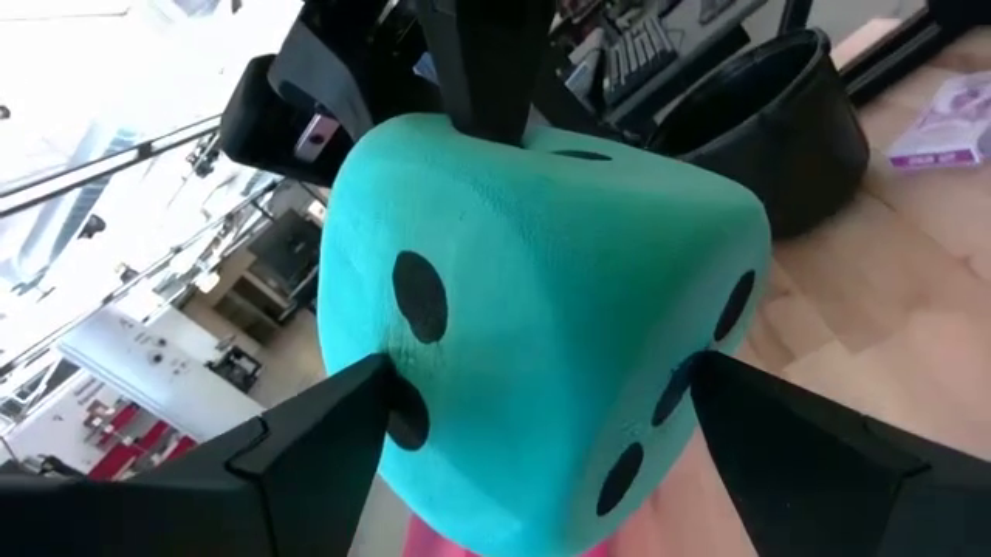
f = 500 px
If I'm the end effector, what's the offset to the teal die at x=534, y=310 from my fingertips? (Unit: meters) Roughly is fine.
Left: 0.00 m, up: 0.03 m and back: 0.03 m.
